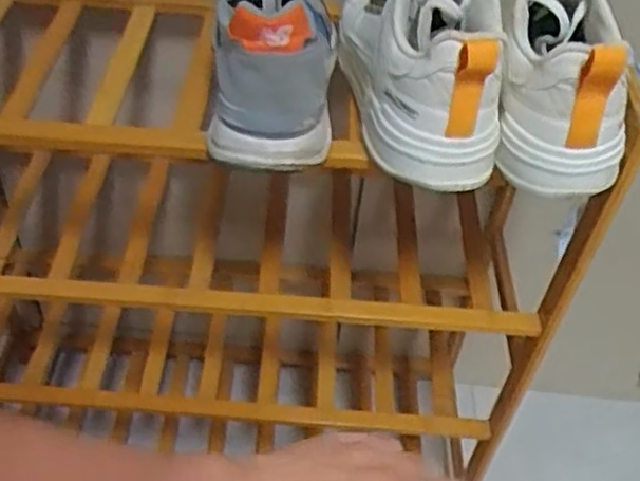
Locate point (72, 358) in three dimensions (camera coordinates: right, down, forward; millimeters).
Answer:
(-408, 195, 1168)

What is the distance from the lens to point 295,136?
1.738 feet

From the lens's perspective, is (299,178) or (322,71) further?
(299,178)

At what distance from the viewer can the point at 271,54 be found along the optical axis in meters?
0.497

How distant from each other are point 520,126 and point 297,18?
17.8 centimetres

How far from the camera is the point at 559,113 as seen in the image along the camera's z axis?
0.506m

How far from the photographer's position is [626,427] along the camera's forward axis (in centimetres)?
114.9

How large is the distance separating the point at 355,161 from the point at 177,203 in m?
0.379

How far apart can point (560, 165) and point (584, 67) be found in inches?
2.78

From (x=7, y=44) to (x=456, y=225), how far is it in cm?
58.1

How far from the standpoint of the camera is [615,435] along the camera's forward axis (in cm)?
114.0

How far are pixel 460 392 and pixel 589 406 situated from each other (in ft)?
0.652

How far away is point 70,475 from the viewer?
354mm

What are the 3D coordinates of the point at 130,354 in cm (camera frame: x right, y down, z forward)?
(-30.9, 18.6, 115.9)

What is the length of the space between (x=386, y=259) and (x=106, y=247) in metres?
0.381

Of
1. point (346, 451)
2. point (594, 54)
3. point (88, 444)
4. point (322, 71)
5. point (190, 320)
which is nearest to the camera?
point (88, 444)

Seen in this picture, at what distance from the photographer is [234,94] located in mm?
522

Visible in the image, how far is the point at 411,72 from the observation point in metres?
0.519

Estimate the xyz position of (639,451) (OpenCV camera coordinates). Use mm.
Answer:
(484, 323, 1124)

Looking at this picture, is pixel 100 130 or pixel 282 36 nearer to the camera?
pixel 282 36

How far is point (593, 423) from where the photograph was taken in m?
1.151

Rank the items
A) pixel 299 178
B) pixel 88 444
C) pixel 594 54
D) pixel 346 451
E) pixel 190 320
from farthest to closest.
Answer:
pixel 190 320 > pixel 299 178 > pixel 594 54 > pixel 346 451 > pixel 88 444

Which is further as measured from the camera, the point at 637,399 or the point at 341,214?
the point at 637,399
